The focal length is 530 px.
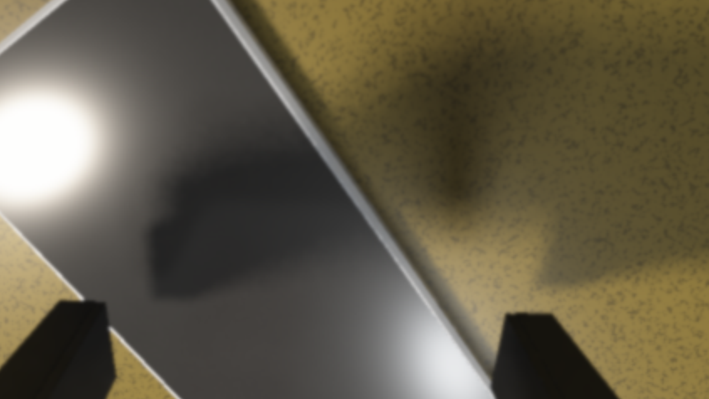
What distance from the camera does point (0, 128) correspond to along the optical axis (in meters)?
0.11

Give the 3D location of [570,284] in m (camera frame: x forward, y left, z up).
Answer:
(0.148, -0.057, -0.022)

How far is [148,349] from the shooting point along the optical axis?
139 millimetres

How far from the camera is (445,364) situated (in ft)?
0.48

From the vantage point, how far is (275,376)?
0.476 ft

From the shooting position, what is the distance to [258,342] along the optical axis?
0.460 ft

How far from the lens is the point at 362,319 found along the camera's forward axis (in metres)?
0.14

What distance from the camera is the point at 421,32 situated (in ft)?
0.39

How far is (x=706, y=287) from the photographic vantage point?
15.0 cm

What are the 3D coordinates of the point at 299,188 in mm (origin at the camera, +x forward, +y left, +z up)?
(123, 13, 3)
